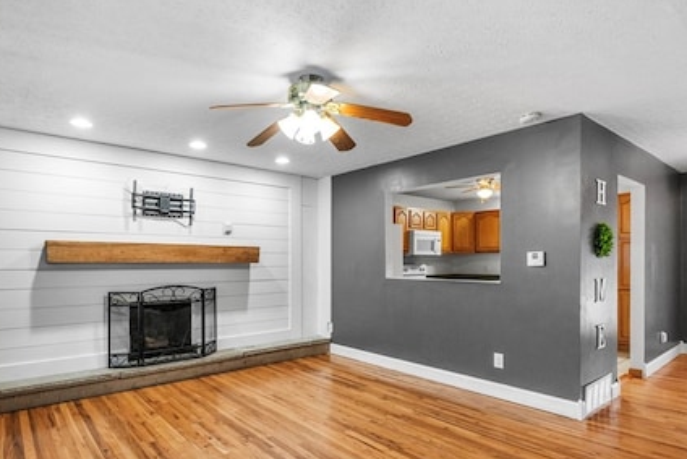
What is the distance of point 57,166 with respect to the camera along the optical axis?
3.92 meters

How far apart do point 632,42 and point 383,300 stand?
3362 millimetres

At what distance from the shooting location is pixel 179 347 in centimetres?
441

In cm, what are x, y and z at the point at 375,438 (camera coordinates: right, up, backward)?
(22, -151, -288)

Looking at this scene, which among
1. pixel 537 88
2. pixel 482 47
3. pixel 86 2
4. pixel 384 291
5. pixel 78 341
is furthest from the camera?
pixel 384 291

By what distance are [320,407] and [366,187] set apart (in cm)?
288

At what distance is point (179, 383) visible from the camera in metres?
4.09

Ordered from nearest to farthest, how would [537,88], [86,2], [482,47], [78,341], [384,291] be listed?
[86,2] < [482,47] < [537,88] < [78,341] < [384,291]

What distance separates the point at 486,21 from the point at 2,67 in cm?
283

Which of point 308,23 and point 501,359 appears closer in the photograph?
point 308,23

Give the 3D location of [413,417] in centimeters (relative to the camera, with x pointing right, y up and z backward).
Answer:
(56, -154, -331)

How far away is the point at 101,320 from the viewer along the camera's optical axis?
4.02 meters

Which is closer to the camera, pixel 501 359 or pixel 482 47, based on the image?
pixel 482 47

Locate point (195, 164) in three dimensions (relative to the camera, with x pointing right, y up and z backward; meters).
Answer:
(-1.73, 0.73, -4.80)

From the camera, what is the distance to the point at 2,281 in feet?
11.5

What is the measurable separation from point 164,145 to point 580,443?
442 centimetres

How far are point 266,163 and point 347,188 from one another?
1.18 meters

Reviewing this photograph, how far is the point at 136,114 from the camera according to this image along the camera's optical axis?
337cm

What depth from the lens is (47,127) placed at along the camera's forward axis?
12.0ft

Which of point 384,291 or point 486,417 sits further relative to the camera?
point 384,291

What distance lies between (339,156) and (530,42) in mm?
2636

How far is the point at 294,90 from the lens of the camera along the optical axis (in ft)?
8.79

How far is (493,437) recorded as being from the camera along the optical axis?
2.97 metres
